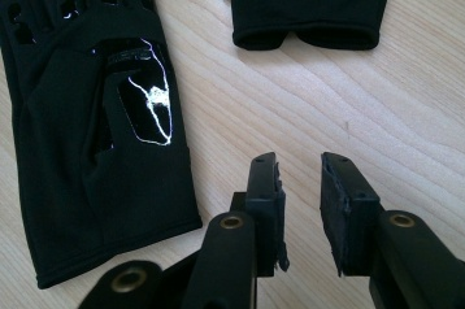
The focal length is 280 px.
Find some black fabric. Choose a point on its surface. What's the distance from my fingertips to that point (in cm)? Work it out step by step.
Where the fingertips would meet: at (297, 177), depth ≈ 11.2 cm
Black fabric: at (335, 24), depth ≈ 15.3 cm
Ahead = object depth - fingertip depth = 15.3 - 11.2 = 4.1 cm
Right of the fingertips ≈ 2.4 cm
Down from the fingertips ≈ -8.0 cm
Total distance = √(ahead² + right² + down²) = √(4.1² + 2.4² + (-8.0)²) = 9.3 cm
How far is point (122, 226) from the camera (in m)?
0.146
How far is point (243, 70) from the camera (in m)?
0.167
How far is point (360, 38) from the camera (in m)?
0.159
